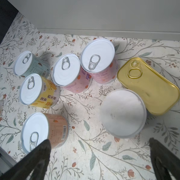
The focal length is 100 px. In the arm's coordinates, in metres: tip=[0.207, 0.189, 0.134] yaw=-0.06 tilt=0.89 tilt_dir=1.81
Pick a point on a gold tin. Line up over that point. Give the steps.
Gold tin: at (149, 85)
Going straight down, the gripper lands at: (120, 136)
Error right in the image ~ 0.061 m
Error up in the image ~ 0.076 m
Image right, in the arm's axes = (cos(yaw), sin(yaw)) = (cos(-0.06), sin(-0.06)) = (0.998, -0.060)
Image up, in the arm's axes = (-sin(yaw), cos(yaw)) = (0.060, 0.998)
Move = error right * image right + error up * image up = 0.061 * (0.998, -0.060) + 0.076 * (0.060, 0.998) = (0.065, 0.072) m
Target = tip + move = (0.207, 0.189) + (0.065, 0.072) = (0.272, 0.261) m
Distance to move = sqrt(0.065**2 + 0.072**2) = 0.097 m
Already lined up (within 0.02 m)? 0.097 >= 0.02, so no
